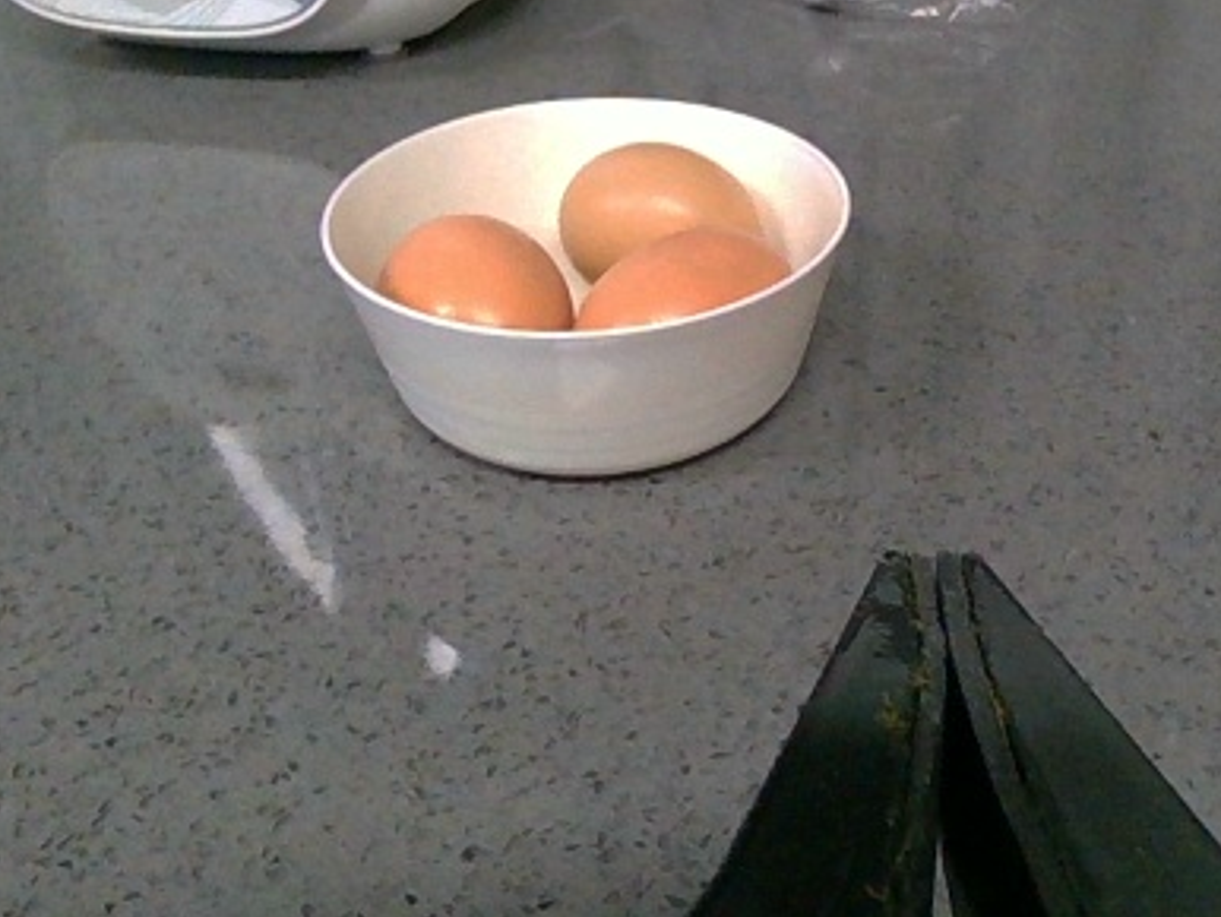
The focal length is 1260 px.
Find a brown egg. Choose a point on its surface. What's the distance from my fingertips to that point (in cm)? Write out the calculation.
Where the fingertips would meet: at (898, 588), depth: about 10.0 cm
Brown egg: at (469, 267), depth: about 27.3 cm
Forward = object depth - fingertip depth = 27.3 - 10.0 = 17.3 cm
Right of the fingertips: about -7.9 cm
Down from the fingertips: about -3.1 cm
Distance = sqrt(forward^2 + right^2 + down^2) = sqrt(17.3^2 + (-7.9)^2 + (-3.1)^2) = 19.3 cm
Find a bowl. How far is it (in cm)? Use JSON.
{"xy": [631, 400], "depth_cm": 25.6}
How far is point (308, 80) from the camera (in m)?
0.48
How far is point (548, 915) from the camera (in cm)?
19.1
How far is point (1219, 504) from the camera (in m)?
0.28
